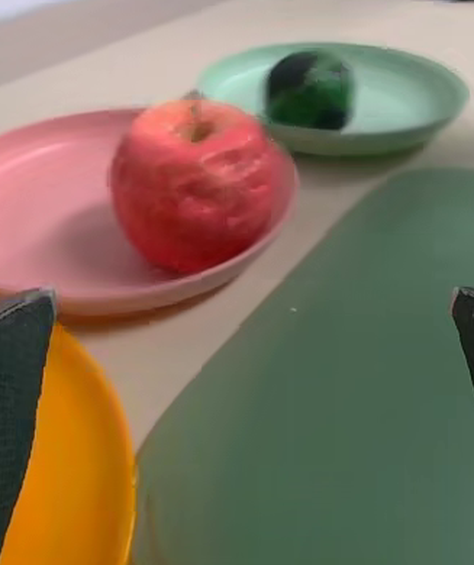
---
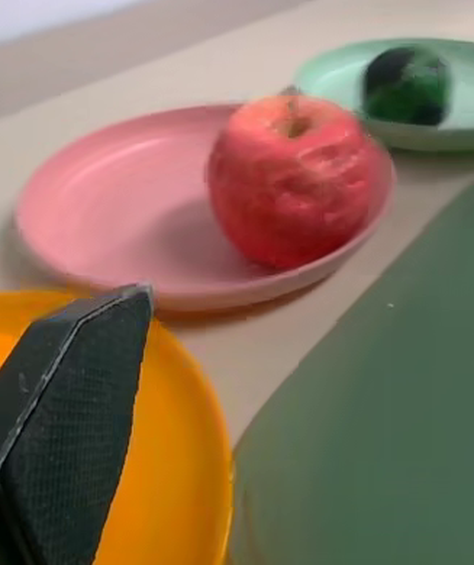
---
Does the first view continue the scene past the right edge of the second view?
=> Yes.
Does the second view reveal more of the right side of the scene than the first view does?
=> No.
